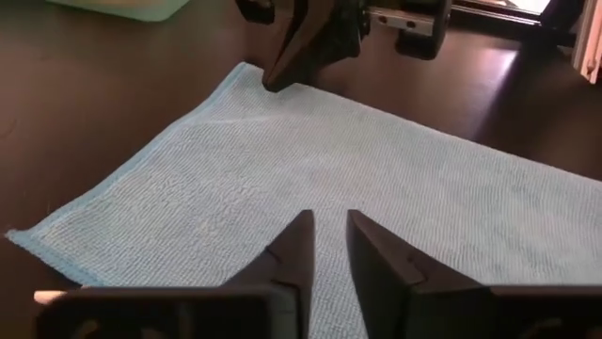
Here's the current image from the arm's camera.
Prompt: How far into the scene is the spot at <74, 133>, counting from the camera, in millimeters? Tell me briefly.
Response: In camera coordinates, the spot at <74, 133> has a depth of 195 mm.

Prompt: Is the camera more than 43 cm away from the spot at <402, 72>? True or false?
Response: False.

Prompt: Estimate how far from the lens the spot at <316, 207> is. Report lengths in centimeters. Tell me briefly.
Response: The spot at <316, 207> lies at roughly 18 cm from the camera.

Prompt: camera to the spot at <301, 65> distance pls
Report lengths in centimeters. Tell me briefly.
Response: The estimated depth of the spot at <301, 65> from the camera is 22 cm.

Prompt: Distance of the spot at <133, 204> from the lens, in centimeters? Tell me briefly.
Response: The distance from the camera to the spot at <133, 204> is 16 cm.

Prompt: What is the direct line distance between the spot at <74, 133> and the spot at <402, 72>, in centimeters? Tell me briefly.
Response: The real-world distance between the spot at <74, 133> and the spot at <402, 72> is approximately 28 cm.

